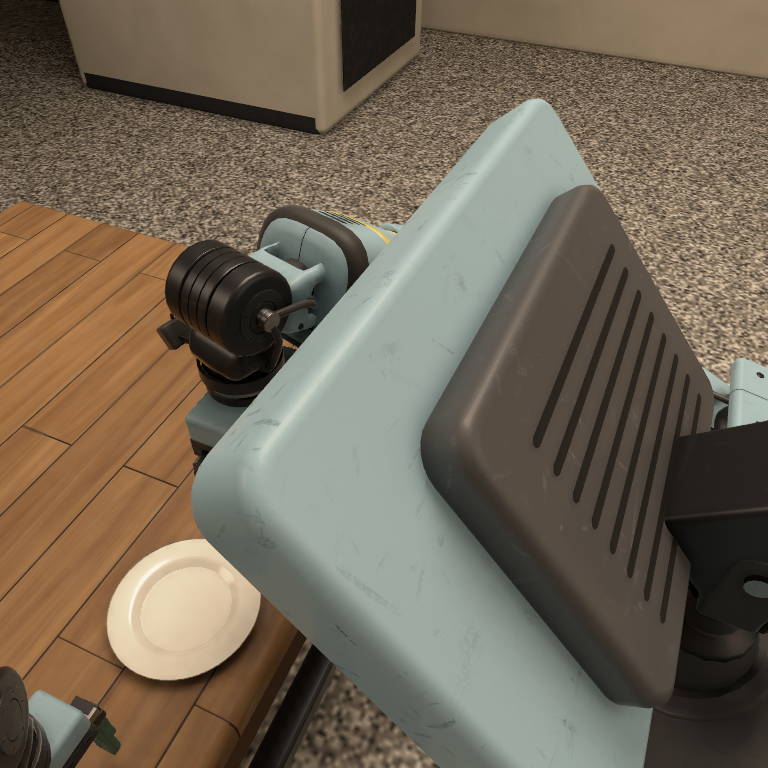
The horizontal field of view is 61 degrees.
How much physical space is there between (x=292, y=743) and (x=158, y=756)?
0.65 metres

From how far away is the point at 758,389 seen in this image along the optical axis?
1.811ft

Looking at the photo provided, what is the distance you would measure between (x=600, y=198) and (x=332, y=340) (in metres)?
0.19

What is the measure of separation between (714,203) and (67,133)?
3417mm

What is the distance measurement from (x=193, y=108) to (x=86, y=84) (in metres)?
0.79

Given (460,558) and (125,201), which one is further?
(125,201)

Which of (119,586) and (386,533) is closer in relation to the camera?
(386,533)

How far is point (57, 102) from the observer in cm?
389.8

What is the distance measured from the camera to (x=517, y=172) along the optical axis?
31.9 centimetres

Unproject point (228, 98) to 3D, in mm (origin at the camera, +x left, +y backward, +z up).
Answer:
(882, -3693, 1620)

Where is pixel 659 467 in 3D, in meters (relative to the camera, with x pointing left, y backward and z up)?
(-0.126, -0.299, -0.038)

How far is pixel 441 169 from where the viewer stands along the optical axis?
132.33 inches

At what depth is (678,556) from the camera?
290 millimetres

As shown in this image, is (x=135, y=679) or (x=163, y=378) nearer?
(x=135, y=679)

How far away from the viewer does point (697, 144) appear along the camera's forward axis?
362.4 centimetres

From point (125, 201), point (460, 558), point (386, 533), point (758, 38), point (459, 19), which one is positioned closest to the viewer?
point (386, 533)

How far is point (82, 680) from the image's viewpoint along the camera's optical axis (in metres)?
0.69

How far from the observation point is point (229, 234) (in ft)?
9.47

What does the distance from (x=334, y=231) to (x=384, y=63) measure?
4013 mm

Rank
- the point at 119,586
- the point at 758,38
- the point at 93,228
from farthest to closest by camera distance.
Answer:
1. the point at 758,38
2. the point at 93,228
3. the point at 119,586

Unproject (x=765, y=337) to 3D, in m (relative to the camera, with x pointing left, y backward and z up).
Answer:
(-1.428, -2.437, 0.174)

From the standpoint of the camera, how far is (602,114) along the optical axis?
12.798ft

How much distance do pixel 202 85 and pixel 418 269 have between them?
3977 mm
